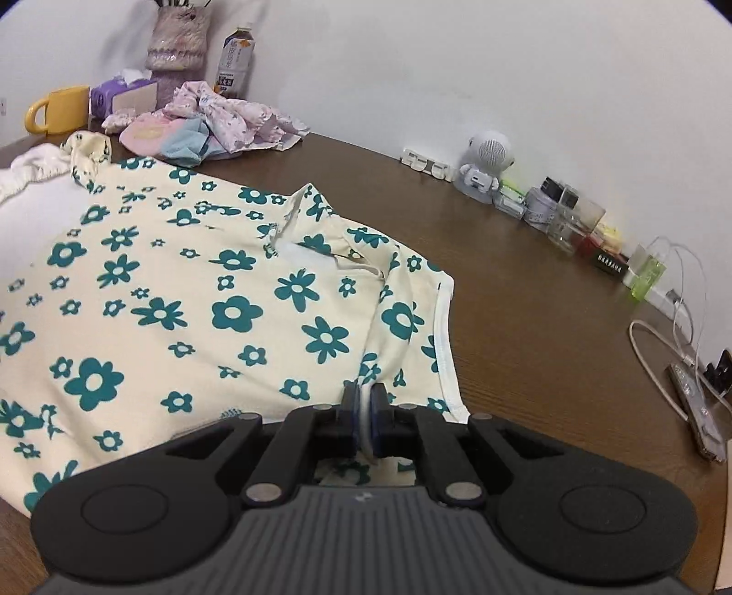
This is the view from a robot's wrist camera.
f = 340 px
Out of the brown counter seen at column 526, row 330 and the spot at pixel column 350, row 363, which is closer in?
the spot at pixel column 350, row 363

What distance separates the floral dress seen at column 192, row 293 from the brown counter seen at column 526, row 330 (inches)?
10.5 inches

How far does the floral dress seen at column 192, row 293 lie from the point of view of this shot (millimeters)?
189 millimeters

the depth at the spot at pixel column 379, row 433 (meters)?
0.099 meters

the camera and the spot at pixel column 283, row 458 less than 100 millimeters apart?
yes

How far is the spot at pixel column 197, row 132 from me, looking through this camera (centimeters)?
33.7 centimeters

